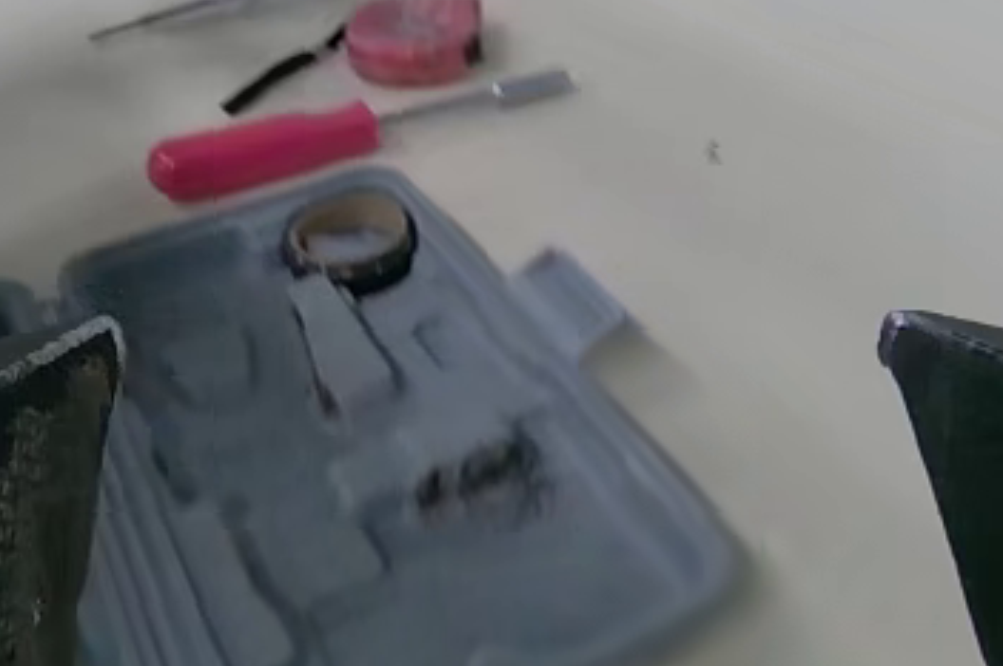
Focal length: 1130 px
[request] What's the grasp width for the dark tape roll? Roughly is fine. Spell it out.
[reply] four centimetres
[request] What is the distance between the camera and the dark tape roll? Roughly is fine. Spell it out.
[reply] thirty-eight centimetres
